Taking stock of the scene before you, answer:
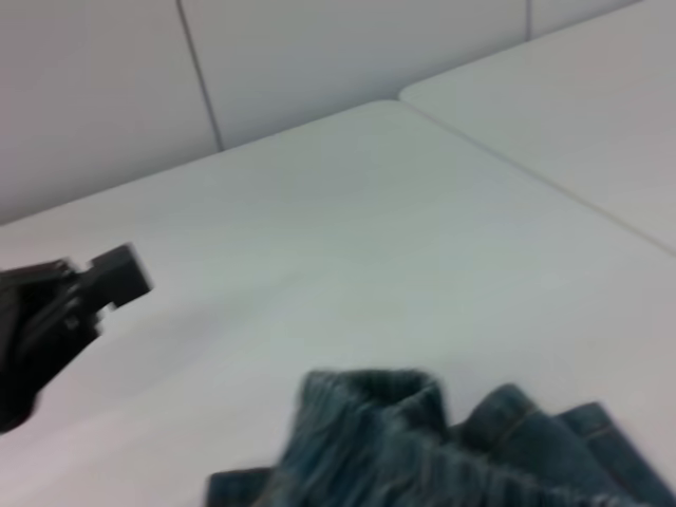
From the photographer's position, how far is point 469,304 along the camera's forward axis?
1.365 feet

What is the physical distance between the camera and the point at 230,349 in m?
0.415

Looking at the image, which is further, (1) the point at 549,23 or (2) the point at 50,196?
(1) the point at 549,23

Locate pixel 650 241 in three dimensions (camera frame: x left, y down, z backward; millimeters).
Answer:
(-208, -9, -439)

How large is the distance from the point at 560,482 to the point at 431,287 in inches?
6.70

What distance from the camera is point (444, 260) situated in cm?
45.8

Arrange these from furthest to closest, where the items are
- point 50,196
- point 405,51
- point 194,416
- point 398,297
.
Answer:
point 405,51 → point 50,196 → point 398,297 → point 194,416

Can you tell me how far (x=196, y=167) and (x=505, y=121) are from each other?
30.5 cm

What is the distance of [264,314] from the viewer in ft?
1.443

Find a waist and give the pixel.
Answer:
(424, 445)

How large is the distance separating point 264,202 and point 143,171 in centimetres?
16.6

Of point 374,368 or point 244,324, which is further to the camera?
point 244,324

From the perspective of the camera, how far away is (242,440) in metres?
0.354

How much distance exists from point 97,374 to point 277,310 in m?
0.122

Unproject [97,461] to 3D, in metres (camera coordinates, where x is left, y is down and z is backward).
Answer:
(0.136, 0.114, -0.358)

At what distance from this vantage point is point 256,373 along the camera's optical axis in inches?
15.51

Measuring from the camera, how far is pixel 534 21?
29.93 inches

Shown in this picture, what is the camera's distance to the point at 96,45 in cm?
57.7
